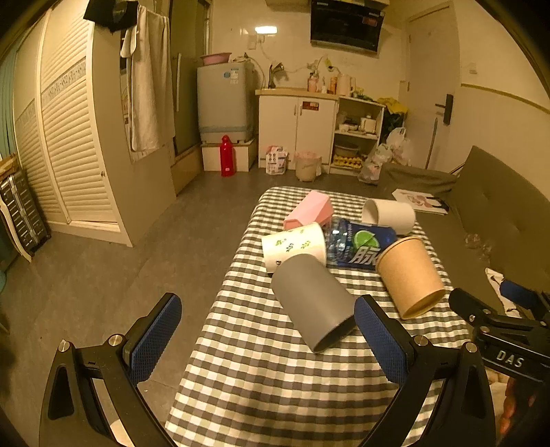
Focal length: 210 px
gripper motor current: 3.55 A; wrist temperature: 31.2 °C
- Less than 400mm between the lens and the surface at column 107, row 308? (Y/N)
- N.
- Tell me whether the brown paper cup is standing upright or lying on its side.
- The brown paper cup is lying on its side.
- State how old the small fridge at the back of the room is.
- I can't tell the fridge's age from the photo.
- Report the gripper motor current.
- 3.55 A
- depth of the checked table @ column 275, row 378
- About 185mm.
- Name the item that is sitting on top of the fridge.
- A pink basin
- Is it the case that the white leaf-print cup @ column 294, row 246 is closer to the camera than the pink cup @ column 309, row 209? (Y/N)
- Y.
